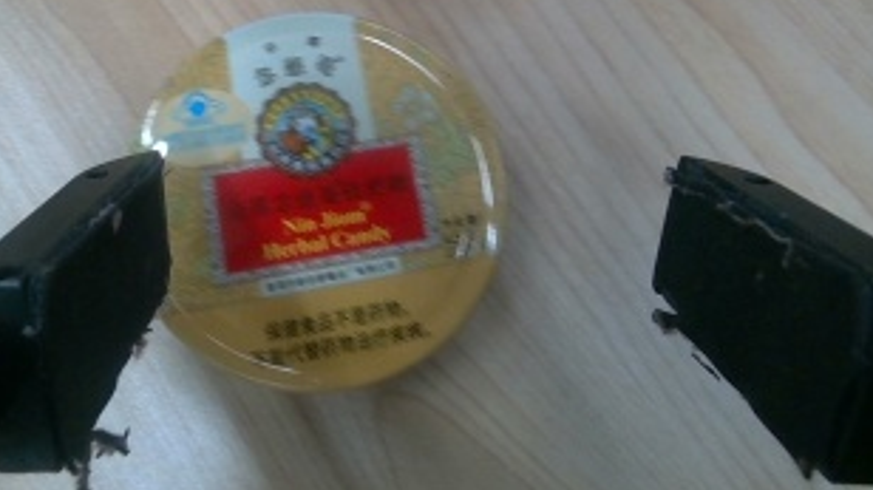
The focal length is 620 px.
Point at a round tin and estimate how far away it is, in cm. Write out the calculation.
Location: (318, 131)
Edges: (303, 15), (350, 386)
Size in pixels = √((350 − 303)² + (386 − 15)²) = 374 px
Real size ≈ 7.0 cm
Distance = focal length × real size ÷ size in pixels = 620 × 7.0 ÷ 374 = 11.6 cm
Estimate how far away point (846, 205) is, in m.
0.14
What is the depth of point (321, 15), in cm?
12.1
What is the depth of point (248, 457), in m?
0.12
